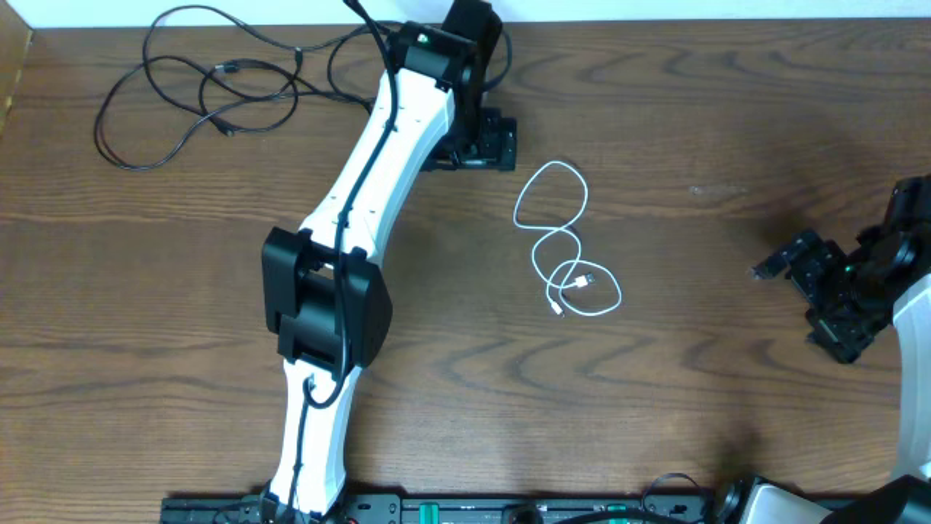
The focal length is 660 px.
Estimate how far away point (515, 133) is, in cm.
77.3
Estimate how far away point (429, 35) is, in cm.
59.0
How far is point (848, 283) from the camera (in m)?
0.639
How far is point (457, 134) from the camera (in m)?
0.703
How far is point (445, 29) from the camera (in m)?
0.654
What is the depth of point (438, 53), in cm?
58.2
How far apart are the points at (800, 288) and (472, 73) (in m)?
0.404
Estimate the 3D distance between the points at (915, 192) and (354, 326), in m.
0.520
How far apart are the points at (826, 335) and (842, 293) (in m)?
0.070
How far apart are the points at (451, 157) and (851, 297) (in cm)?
43.1
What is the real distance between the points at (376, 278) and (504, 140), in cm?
32.4
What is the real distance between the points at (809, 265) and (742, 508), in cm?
26.1
